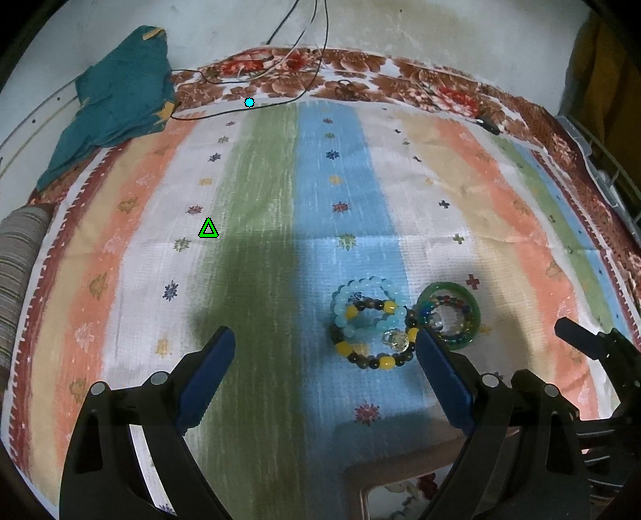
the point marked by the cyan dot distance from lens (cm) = 46.5
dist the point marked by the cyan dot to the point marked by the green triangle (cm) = 39.2
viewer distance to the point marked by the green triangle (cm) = 26.5
